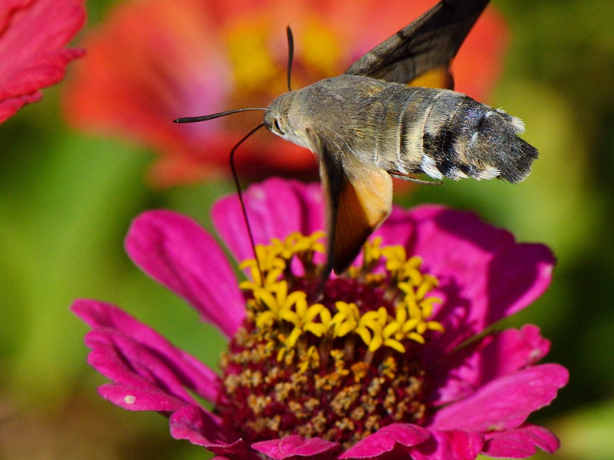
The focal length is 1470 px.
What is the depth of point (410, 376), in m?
0.163
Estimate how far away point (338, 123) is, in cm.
15.4
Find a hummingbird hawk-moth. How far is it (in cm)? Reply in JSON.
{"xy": [400, 120], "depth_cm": 15.3}
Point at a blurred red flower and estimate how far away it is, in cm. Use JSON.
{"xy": [250, 53], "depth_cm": 23.7}
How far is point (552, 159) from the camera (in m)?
0.245
